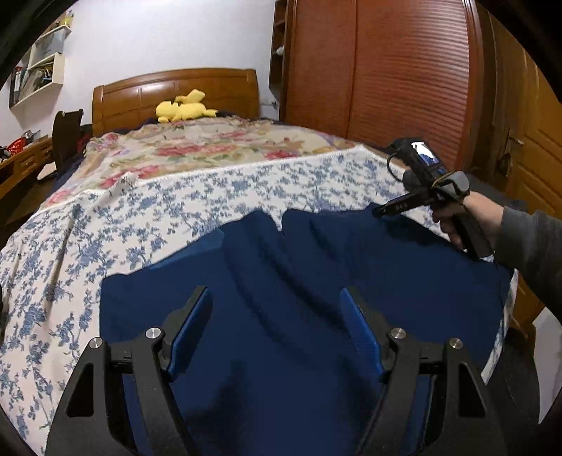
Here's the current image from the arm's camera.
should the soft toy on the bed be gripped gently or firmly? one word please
gently
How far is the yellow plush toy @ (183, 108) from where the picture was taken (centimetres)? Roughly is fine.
~126 cm
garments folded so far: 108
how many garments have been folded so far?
108 garments have been folded so far.
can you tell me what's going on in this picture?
a bedroom where dark blue fabric is spread over a floral-patterned bed, with gripper jaws in the foreground and someone's hand holding a black gripper device on the right.
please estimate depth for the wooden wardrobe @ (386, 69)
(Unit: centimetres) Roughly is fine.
~70 cm
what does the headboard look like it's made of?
the headboard looks like it's made of wood.
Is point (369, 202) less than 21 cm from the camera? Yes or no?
No
